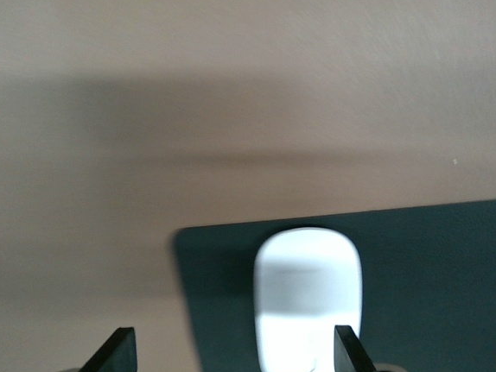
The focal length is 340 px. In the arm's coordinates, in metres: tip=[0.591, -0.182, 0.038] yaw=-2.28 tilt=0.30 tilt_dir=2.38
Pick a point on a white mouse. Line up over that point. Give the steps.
White mouse: pixel (308, 279)
Where the gripper would land: (242, 274)
Gap right in the image ≈ 0.040 m
Gap up in the image ≈ 0.003 m
Image right, in the arm's axes = (cos(yaw), sin(yaw)) = (cos(-2.28), sin(-2.28)) = (-0.651, -0.759)
Image up, in the arm's axes = (-sin(yaw), cos(yaw)) = (0.759, -0.651)
Move = gap right × image right + gap up × image up = 0.040 × (-0.651, -0.759) + 0.003 × (0.759, -0.651) = (-0.024, -0.032) m
Goal = tip + move = (0.591, -0.182) + (-0.024, -0.032) = (0.567, -0.214) m
Length of the move = √((-0.024)² + (-0.032)²) = 0.040 m
Lined up before moving (within 0.02 m)? 0.040 ≥ 0.02, so no
